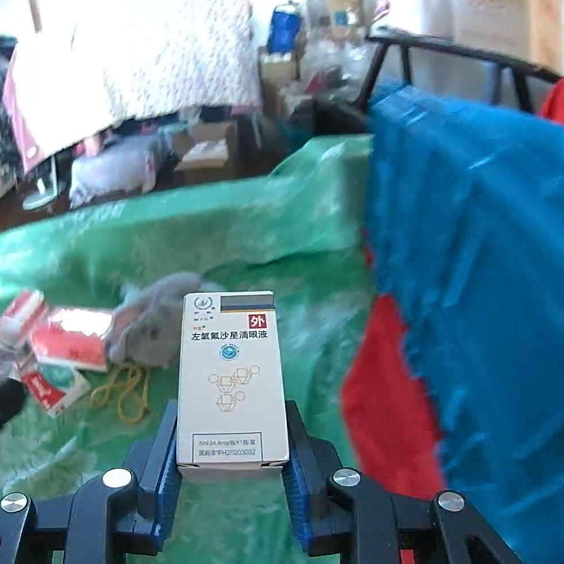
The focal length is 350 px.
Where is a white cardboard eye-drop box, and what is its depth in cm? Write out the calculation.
Pixel: (232, 379)
Endpoints: (178, 385), (282, 378)
Size in the image = √((282 - 178)² + (385 - 378)²) = 104 px
True size ≈ 3.0 cm
Distance = focal length × true size / size in the image = 350 × 3.0 / 104 = 10.1 cm
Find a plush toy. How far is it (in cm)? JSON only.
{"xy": [154, 329], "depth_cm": 42.6}
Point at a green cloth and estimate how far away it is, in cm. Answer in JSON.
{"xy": [240, 545], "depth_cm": 28.3}
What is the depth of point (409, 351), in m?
0.38
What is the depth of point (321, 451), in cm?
9.2
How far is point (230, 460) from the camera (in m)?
0.09
